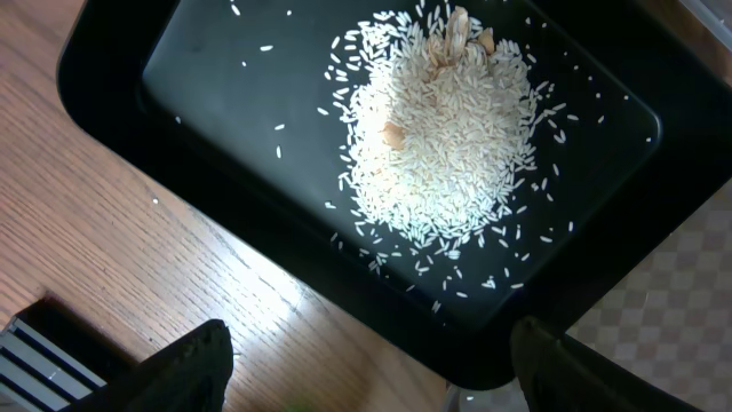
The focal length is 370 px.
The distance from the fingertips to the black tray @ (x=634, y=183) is 18.7 cm.
